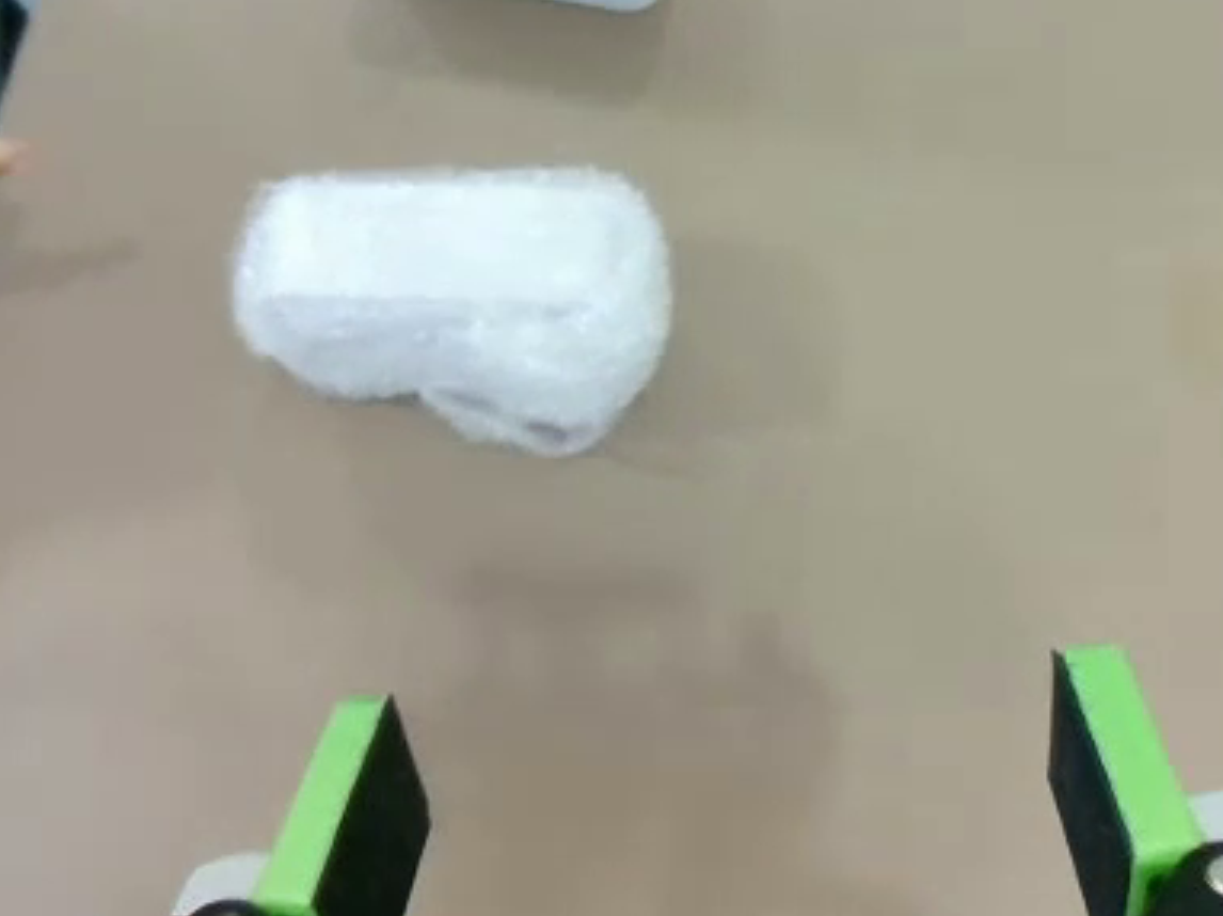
Operator: Can I get the width of the loose wrapped clock at (453, 299)? (Unit: cm) Return JSON.
Robot: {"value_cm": 8.9}
